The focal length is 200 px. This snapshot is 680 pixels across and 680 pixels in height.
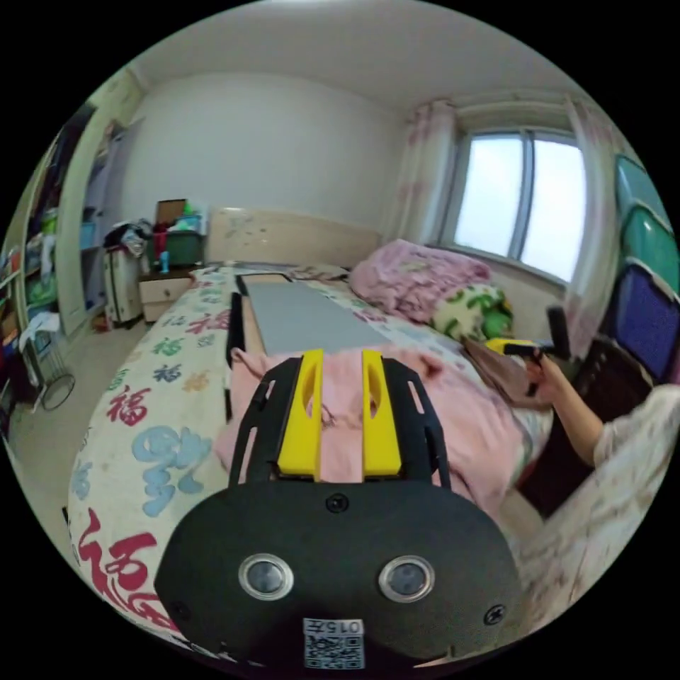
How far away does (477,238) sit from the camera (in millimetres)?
2033

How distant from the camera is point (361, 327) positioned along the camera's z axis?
1.108 m

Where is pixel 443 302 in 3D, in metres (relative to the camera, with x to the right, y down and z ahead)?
(0.775, -0.348, 1.395)

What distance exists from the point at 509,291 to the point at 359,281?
5.302 feet

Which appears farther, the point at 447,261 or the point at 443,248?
the point at 443,248

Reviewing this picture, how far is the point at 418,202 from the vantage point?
2.222m

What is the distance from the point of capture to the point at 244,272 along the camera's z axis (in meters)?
2.120

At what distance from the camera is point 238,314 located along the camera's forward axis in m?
0.964

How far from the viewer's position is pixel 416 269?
1.636 metres

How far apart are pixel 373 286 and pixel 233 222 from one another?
2147 millimetres

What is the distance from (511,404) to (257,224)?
3.201 m

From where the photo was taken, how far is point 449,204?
2.232 meters

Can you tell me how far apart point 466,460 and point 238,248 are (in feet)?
10.119

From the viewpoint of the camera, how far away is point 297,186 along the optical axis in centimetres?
234.1

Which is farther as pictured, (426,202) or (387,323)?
(426,202)

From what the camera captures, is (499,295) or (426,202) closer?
(499,295)

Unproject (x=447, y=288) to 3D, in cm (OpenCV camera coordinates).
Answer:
(85.1, -47.5, 144.2)

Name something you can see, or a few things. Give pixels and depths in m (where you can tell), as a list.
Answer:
- nightstand [166,286]: 1.579 m
- pink sweatshirt [467,425]: 0.511 m
- pink quilt [418,273]: 1.578 m
- grey board [304,319]: 1.086 m
- green-flowered blanket [474,312]: 1.241 m
- bed cover [156,397]
